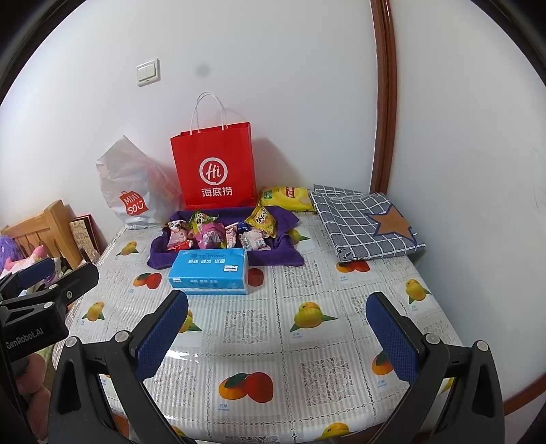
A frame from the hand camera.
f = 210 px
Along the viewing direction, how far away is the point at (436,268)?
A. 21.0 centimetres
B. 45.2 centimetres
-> B. 45.2 centimetres
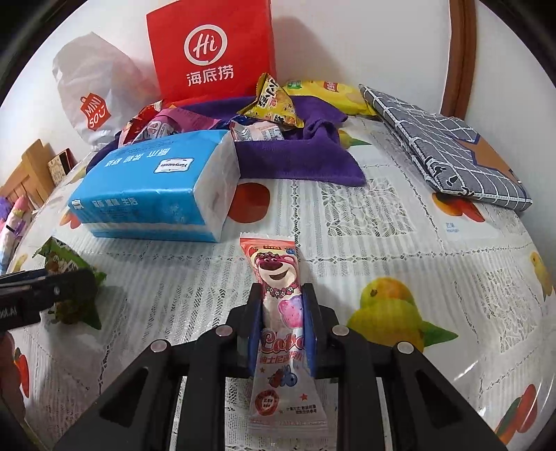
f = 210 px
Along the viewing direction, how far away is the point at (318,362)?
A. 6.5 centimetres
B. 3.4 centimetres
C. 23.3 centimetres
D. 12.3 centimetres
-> A. 6.5 centimetres
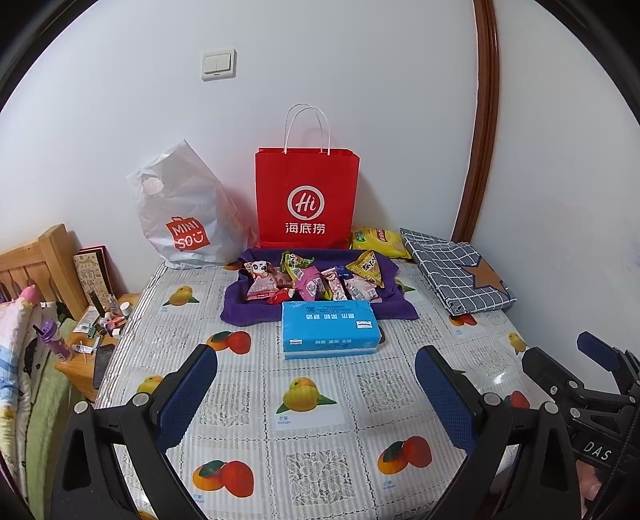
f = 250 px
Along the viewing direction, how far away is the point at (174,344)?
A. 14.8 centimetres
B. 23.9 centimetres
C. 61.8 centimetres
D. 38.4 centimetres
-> D. 38.4 centimetres
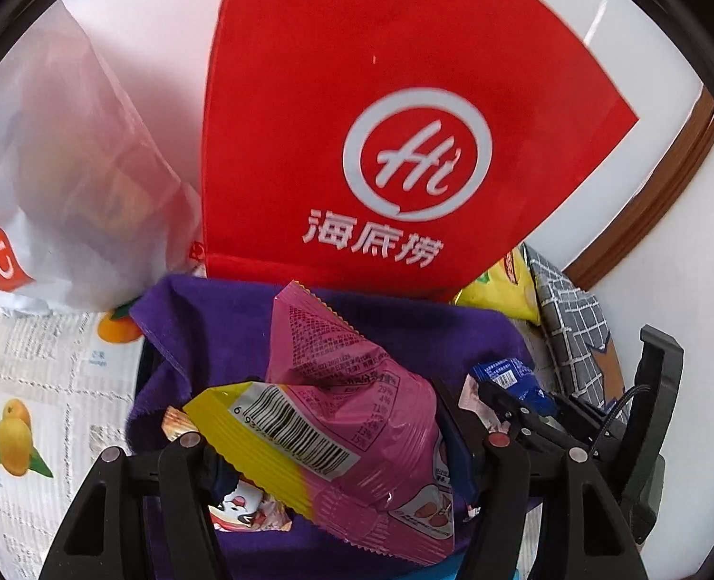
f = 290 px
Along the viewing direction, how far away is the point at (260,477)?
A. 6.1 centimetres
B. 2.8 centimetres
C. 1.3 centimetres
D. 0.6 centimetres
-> A. 6.1 centimetres
